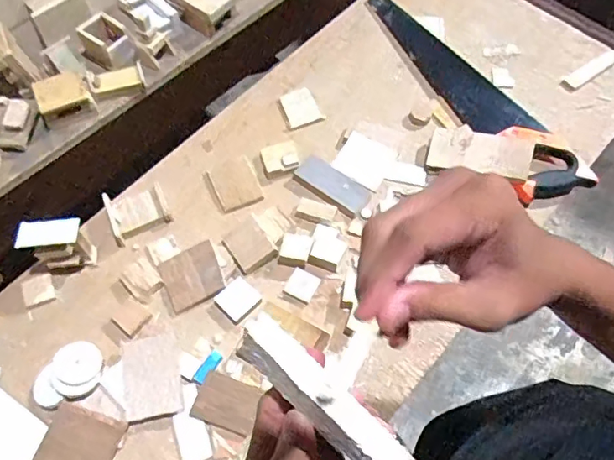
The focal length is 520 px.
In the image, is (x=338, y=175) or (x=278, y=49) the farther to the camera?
(x=278, y=49)

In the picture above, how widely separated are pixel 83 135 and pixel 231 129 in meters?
0.236

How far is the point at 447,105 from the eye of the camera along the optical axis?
2.869 feet

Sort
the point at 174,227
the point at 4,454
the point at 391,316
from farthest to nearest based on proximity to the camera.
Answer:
1. the point at 174,227
2. the point at 4,454
3. the point at 391,316

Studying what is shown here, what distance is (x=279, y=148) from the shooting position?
837 mm

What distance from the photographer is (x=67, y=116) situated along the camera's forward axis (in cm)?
84.3

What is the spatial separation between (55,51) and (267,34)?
0.392 m

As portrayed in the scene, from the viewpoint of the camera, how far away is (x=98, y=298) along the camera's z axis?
0.733m

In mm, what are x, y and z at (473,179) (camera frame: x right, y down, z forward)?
(80, -24, 249)

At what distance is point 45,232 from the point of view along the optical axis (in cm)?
68.5

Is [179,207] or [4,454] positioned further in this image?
[179,207]

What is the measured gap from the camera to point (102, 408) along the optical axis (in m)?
0.656

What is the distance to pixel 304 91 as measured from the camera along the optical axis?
898 millimetres

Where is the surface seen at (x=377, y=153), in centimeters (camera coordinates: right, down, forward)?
(11.4, -12.4, 83.6)

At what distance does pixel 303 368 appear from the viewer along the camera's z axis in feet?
0.816

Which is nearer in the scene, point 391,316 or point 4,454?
point 391,316

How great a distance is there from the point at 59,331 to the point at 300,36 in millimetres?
736

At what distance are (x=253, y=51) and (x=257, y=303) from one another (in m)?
0.552

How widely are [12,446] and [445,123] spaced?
2.533 feet

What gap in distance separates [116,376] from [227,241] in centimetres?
23.7

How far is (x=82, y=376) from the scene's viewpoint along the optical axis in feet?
2.164

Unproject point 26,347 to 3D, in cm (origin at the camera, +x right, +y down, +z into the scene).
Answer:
(-38.0, 16.0, 70.3)

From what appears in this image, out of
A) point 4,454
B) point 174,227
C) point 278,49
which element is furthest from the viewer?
point 278,49
